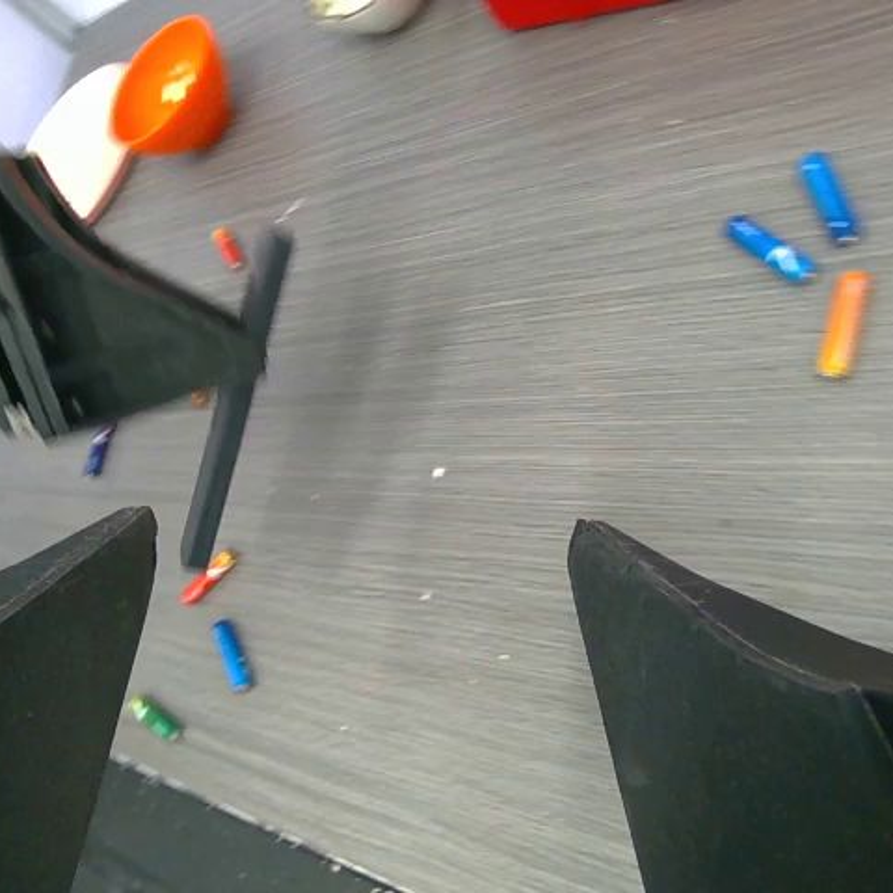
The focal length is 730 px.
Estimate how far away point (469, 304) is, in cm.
38.7
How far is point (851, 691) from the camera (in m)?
0.065
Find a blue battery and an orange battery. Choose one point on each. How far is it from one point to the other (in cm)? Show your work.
Blue battery: pixel (745, 231), depth: about 30.3 cm
Orange battery: pixel (847, 307), depth: about 27.1 cm
Gap in the image plane: about 4.4 cm
Depth gap = 30.3 - 27.1 = 3.2 cm
Total distance = sqrt(gap in the image plane^2 + depth gap^2) = sqrt(4.4^2 + 3.2^2) = 5.4 cm
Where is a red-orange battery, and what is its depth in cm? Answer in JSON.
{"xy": [227, 246], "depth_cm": 51.6}
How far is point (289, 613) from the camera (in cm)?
39.6
